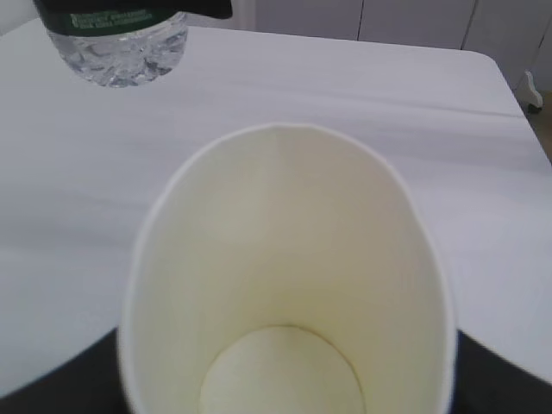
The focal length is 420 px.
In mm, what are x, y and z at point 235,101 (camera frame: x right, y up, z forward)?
(-40, 89, 411)

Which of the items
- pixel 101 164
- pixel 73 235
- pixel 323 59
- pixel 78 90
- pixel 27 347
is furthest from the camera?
pixel 323 59

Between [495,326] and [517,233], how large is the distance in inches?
3.30

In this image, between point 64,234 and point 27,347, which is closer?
point 27,347

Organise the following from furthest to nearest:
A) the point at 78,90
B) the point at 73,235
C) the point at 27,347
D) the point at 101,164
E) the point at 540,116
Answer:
the point at 540,116 → the point at 78,90 → the point at 101,164 → the point at 73,235 → the point at 27,347

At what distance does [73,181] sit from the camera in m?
0.307

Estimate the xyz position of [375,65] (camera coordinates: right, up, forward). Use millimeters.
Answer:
(114, 145, 487)

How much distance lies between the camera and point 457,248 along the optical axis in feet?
0.882

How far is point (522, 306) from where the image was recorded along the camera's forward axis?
0.236 m

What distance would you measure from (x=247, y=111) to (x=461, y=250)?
0.733 ft

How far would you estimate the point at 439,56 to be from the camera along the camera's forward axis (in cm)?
51.2

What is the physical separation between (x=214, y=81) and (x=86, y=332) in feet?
0.978

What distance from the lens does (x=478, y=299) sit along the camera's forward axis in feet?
0.783

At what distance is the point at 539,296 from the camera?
24.2 cm

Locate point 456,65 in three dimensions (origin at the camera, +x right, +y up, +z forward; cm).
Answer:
(20.9, 14.8, 49.6)

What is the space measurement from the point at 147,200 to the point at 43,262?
7.4 cm

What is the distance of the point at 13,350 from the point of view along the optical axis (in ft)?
0.670

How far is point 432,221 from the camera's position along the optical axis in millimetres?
288

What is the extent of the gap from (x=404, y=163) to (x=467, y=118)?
0.354ft

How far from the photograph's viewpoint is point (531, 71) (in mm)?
1811

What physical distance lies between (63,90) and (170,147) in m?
0.149

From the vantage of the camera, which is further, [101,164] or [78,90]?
[78,90]
